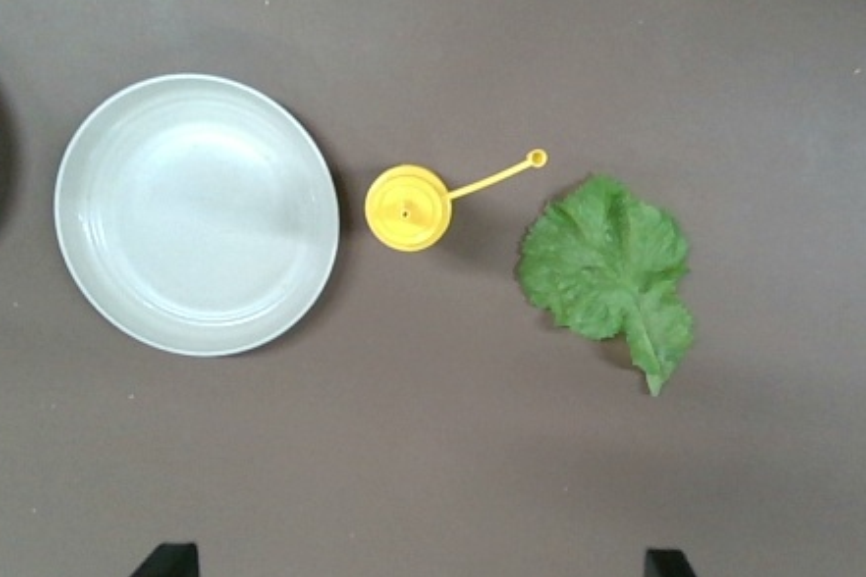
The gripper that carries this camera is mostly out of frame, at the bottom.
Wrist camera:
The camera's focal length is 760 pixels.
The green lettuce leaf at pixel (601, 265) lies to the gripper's right.
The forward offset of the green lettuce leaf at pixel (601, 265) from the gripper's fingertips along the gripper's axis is 15.9 inches.
